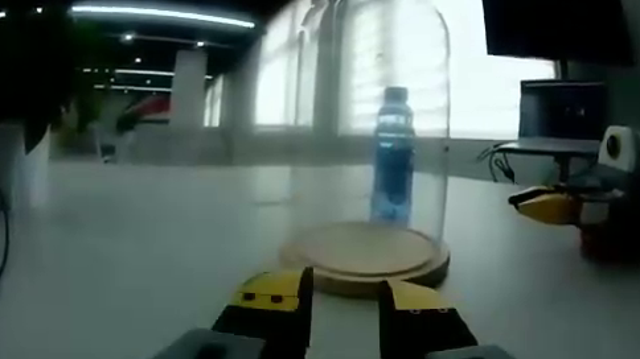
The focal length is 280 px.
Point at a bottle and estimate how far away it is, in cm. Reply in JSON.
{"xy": [393, 133], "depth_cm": 24.7}
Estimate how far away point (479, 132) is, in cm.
138.6
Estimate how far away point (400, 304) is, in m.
0.087
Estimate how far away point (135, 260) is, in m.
0.194
